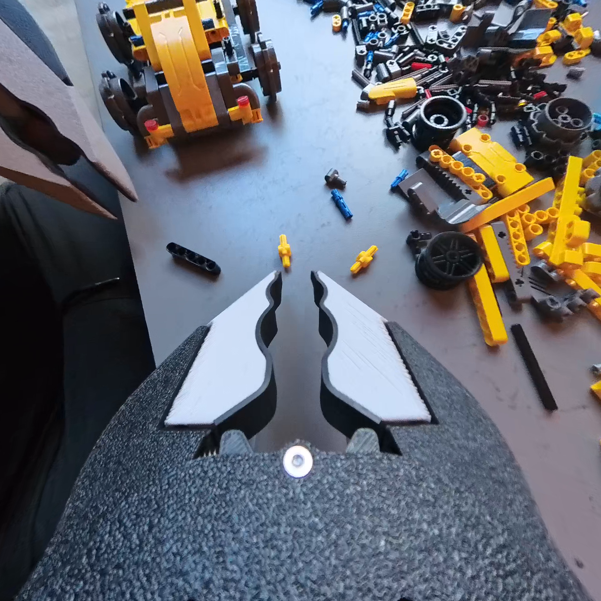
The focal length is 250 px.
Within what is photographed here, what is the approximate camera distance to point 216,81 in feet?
0.561

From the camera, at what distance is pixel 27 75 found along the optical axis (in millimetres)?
137

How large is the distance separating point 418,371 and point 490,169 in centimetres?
17.5

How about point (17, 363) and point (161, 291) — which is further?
point (17, 363)

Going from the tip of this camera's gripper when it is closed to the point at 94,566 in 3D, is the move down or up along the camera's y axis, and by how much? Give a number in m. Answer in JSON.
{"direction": "down", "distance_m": 0.055}

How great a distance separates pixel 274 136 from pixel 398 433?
22.2 cm

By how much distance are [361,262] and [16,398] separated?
29.1 cm

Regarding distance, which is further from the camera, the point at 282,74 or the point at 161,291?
the point at 282,74

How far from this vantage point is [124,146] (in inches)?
8.20

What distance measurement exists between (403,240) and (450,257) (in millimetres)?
33

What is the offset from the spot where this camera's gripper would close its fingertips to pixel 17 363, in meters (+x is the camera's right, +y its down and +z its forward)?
(-0.234, 0.066, 0.056)

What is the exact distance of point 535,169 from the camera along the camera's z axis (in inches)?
7.06

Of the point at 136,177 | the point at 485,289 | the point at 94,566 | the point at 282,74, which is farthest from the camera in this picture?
the point at 282,74

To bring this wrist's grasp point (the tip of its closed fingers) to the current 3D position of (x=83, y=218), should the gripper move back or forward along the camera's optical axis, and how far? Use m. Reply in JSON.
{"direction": "forward", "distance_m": 0.132}

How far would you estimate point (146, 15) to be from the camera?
16.3cm

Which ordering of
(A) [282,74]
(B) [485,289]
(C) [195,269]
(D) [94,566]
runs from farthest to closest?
(A) [282,74] → (C) [195,269] → (B) [485,289] → (D) [94,566]

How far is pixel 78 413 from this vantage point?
0.226 meters

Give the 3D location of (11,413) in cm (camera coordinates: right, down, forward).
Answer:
(-22.9, 8.9, 20.0)

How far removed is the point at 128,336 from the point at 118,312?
0.096 ft

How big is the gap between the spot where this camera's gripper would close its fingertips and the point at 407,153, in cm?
13.3

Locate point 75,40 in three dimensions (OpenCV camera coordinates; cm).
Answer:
(-121.2, -140.4, 136.1)

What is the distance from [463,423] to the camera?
0.207 ft

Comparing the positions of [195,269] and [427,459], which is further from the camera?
[195,269]

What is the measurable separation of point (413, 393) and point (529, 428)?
0.394ft

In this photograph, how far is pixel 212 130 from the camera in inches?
7.37

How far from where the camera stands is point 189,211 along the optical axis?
0.614 ft

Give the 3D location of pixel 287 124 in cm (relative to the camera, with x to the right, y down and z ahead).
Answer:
(-1.1, -14.3, 20.5)
